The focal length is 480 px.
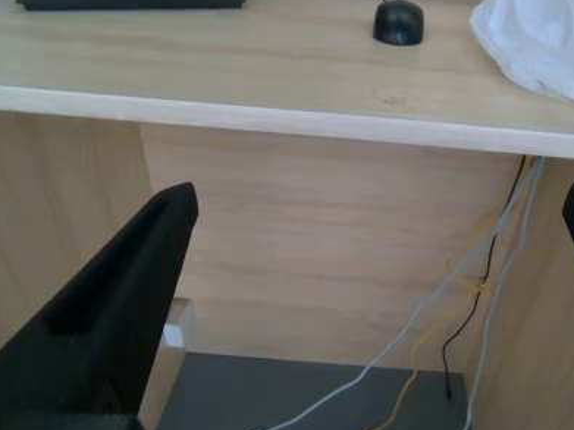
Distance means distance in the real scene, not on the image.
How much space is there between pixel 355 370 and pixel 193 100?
1047mm

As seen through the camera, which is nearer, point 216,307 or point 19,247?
point 19,247

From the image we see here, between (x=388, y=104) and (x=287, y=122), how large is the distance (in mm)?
78

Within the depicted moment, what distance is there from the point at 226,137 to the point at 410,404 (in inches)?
30.89

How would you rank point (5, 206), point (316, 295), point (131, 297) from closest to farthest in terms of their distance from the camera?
point (131, 297), point (5, 206), point (316, 295)

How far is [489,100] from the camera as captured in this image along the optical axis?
36.4 cm

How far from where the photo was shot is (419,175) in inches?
35.59

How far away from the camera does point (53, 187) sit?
0.711 metres

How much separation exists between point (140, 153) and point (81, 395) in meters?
0.927

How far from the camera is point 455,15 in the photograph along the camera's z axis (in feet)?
1.863

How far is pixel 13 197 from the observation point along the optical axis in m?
0.645

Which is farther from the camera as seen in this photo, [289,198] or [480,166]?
[289,198]

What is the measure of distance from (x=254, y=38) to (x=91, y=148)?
16.60 inches

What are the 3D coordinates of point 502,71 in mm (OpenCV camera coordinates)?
(188, -126, 401)

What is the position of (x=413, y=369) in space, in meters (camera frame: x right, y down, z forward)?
(0.331, 0.405, 1.231)

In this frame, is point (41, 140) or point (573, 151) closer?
point (573, 151)

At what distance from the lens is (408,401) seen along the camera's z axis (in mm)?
1176

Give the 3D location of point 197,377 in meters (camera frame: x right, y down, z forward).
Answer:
(-0.224, 0.417, 1.266)

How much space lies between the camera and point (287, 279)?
1129mm

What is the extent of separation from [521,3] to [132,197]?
0.744 meters

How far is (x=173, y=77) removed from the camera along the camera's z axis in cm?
39.0

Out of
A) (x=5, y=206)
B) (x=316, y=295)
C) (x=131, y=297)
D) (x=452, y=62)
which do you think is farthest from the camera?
(x=316, y=295)

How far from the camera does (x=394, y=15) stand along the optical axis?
47.5 cm
